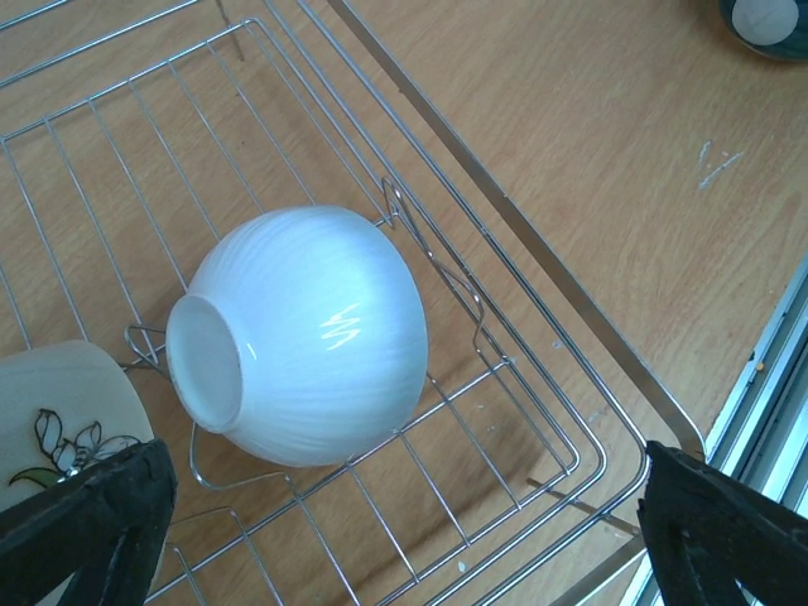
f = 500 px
<question>If the dish rack seen at <231, 110> gets towed away from the middle of the image, which side goes first, left or right?</question>
<answer>left</answer>
<question>Say someone nudges the dish rack seen at <231, 110> straight away from the middle of the picture. Would it slide left or right?</question>
<answer>left</answer>
